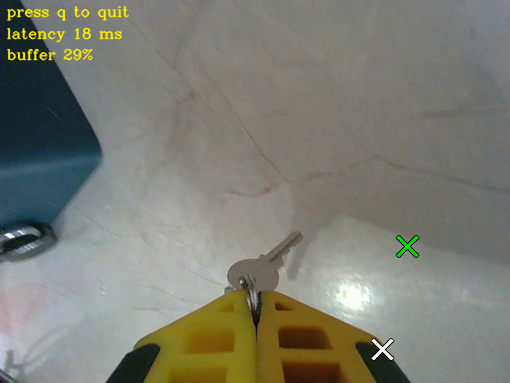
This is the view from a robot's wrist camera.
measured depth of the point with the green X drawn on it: 11 centimetres
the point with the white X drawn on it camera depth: 6 centimetres
